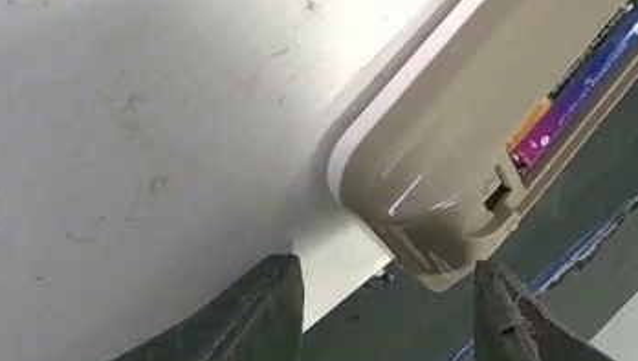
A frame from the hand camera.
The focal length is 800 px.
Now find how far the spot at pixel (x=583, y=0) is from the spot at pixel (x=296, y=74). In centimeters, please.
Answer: 5.3 centimeters
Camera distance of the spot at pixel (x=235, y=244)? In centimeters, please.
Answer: 14.2 centimeters
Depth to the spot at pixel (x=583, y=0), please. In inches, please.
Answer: 5.3 inches
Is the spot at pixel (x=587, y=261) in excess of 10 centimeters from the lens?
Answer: yes
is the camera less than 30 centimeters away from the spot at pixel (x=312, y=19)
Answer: yes
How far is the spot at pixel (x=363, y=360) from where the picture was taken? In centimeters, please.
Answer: 19.2 centimeters
